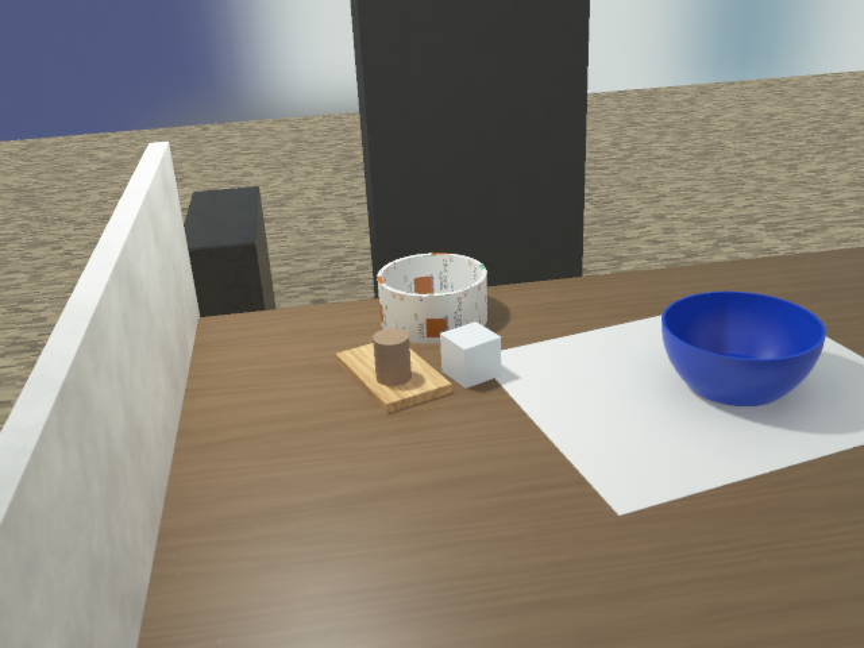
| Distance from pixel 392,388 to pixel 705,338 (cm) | 31 |
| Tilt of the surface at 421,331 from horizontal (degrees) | 89 |
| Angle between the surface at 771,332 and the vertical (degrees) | 24 |
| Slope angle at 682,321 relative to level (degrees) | 75 |
